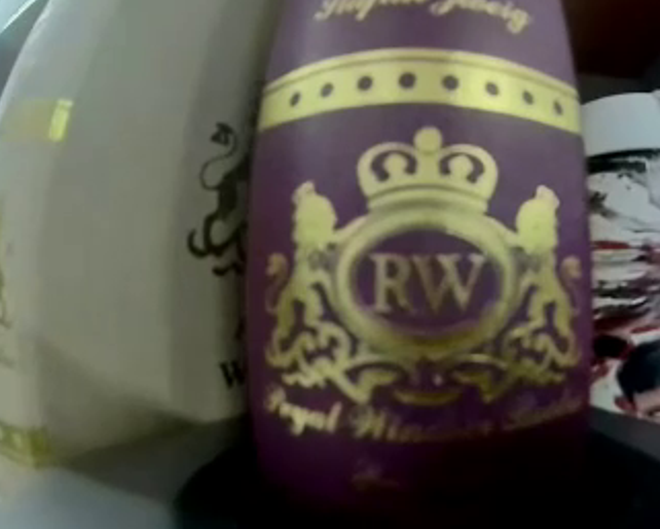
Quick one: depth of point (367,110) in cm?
6.3 cm
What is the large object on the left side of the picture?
It is a pale box or package with a dark lion-like figure printed on it.
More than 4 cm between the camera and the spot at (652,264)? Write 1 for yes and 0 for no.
1
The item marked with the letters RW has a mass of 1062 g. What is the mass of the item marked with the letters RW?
1062 g
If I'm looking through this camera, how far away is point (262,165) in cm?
8.3 cm
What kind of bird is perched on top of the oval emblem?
There is no bird on top of the oval emblem; it has a crown there.
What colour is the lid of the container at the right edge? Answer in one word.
White
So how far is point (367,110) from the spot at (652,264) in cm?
10.0 cm
